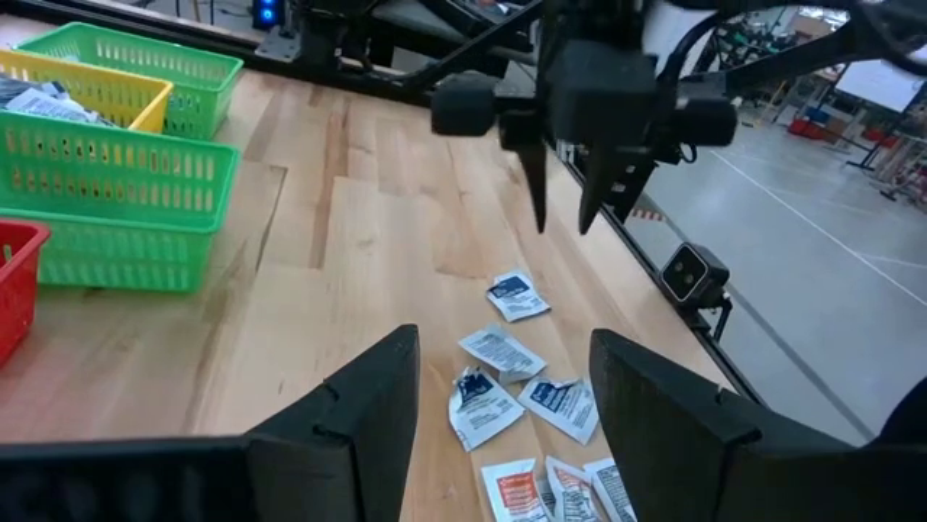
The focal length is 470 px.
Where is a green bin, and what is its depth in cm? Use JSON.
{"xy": [200, 71], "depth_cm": 48.3}
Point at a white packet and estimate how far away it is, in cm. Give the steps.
Location: (490, 345)
Endpoints: (477, 330), (528, 377)
Apparent span = √((528 − 477)² + (377 − 330)²) = 69 px
Actual span ≈ 4.9 cm
Depth = focal length × actual span ÷ apparent span = 470 × 4.9 ÷ 69 = 33.4 cm
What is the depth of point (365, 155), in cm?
51.4
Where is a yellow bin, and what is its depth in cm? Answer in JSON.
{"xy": [126, 96], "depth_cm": 39.6}
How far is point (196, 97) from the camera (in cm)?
42.1
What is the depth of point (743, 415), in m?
0.07
